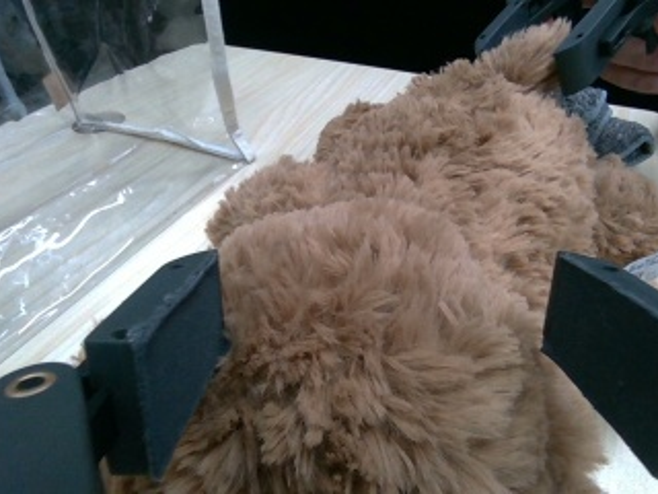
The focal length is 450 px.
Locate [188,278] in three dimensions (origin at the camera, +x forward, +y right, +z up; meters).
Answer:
(0.081, -0.025, -0.006)

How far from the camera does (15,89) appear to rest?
0.398 m

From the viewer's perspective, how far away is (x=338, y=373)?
0.084m

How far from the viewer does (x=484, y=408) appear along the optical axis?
81 mm

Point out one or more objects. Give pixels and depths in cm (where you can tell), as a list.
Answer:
- brown plush bear [424,270]: 9.4 cm
- clear plastic bag [42,196]
- wooden table [342,87]: 49.5 cm

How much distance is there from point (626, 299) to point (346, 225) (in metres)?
0.058

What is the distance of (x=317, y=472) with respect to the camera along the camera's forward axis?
79mm

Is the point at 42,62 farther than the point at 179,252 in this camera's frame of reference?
Yes

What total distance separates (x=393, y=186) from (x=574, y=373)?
83 mm

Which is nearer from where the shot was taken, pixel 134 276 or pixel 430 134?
pixel 430 134

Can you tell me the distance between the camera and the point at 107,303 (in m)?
0.264

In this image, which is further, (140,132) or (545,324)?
(140,132)

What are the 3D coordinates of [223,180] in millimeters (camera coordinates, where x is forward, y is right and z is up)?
(359, -84, 53)

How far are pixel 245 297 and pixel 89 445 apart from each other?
0.049 m

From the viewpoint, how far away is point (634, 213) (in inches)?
9.03

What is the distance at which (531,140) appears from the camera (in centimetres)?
17.2

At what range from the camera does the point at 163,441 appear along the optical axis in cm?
6.9

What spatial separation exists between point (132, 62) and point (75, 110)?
116mm
